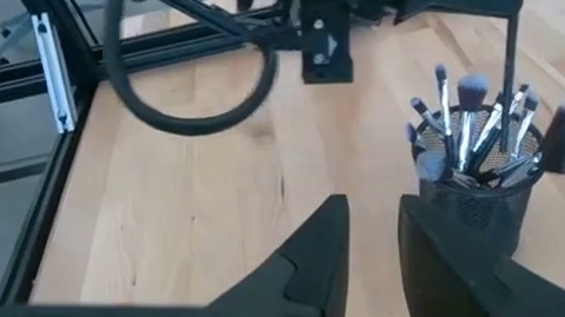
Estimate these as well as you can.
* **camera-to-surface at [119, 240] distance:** 44.3 centimetres
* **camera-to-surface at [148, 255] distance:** 42.1 centimetres
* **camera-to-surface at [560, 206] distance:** 36.3 centimetres
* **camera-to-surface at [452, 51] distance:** 55.2 centimetres
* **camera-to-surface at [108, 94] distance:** 63.9 centimetres
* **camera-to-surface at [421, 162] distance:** 27.4 centimetres
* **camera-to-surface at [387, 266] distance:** 36.0 centimetres
